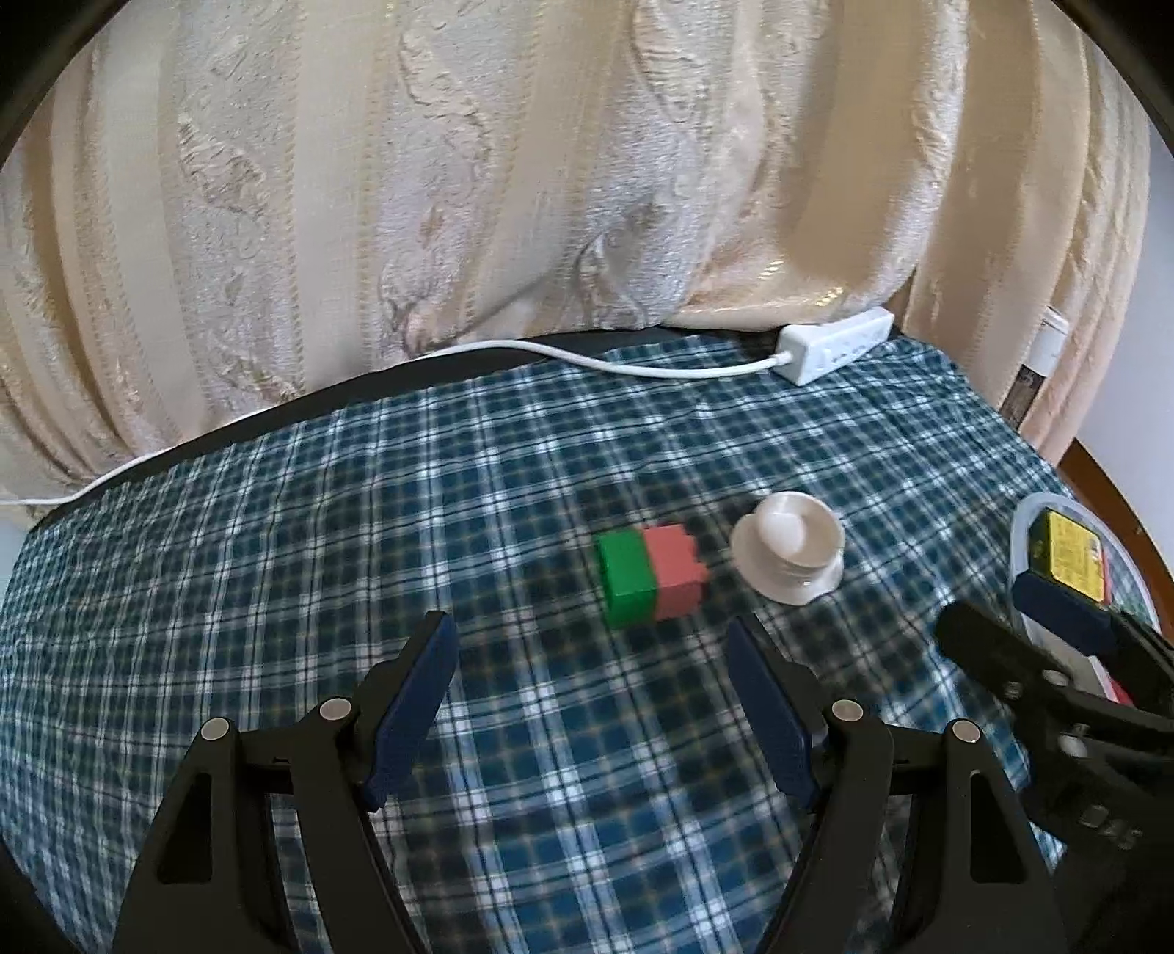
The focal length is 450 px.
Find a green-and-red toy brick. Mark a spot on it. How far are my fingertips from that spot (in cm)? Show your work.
Where the fingertips would meet: at (587, 614), depth ≈ 13.1 cm
Green-and-red toy brick: at (650, 576), depth ≈ 18.5 cm
Ahead = object depth − fingertip depth = 18.5 − 13.1 = 5.4 cm
Right of the fingertips ≈ 2.6 cm
Down from the fingertips ≈ -0.2 cm
Total distance = √(ahead² + right² + down²) = √(5.4² + 2.6² + (-0.2)²) = 6.0 cm
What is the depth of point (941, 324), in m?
0.434
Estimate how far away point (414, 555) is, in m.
0.229
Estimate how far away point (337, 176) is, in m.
0.218
